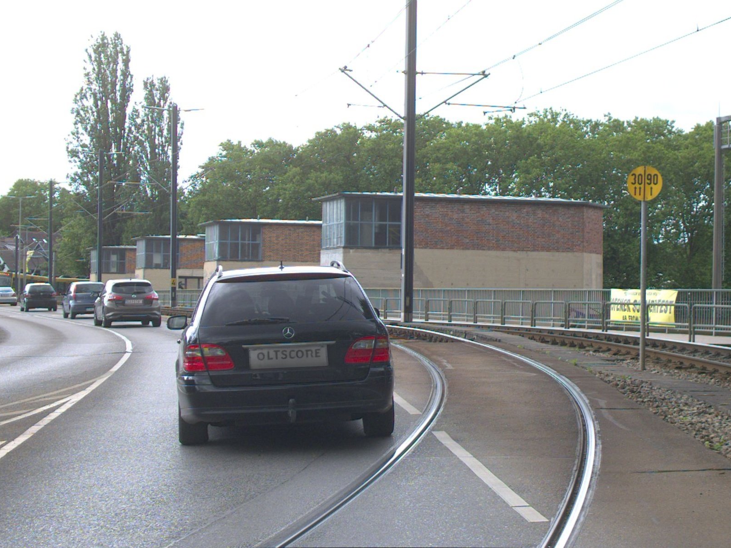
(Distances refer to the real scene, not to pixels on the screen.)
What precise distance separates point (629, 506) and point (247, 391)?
9.47 feet

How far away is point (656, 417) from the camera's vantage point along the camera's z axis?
15439mm

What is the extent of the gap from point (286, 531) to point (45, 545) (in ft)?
4.53

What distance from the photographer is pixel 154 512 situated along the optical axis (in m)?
10.0

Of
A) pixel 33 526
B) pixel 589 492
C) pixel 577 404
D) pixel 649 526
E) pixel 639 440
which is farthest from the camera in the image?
pixel 577 404

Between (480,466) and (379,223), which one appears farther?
(379,223)

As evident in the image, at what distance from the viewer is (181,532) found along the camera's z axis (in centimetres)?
915

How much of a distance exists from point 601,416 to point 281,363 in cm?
539

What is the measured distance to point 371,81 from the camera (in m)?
40.1

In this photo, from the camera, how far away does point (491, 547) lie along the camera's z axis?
28.2 ft

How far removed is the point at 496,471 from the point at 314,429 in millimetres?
1471

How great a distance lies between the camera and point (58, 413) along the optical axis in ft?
62.0

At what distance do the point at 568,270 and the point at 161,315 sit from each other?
3085cm

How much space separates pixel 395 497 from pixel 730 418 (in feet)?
23.1

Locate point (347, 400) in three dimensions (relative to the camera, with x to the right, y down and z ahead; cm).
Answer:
(-13, 90, 1120)

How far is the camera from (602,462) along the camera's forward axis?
1208cm

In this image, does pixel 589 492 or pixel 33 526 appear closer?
pixel 33 526

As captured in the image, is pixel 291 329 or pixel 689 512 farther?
pixel 291 329

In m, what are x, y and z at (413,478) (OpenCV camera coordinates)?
(0.36, 1.51, 11.58)

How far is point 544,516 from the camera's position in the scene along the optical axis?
9.51 meters

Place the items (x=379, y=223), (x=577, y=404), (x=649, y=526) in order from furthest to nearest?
(x=379, y=223) > (x=577, y=404) > (x=649, y=526)

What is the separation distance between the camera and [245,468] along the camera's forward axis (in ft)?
39.6

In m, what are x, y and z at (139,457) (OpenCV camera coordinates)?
(-1.92, 1.56, 13.34)
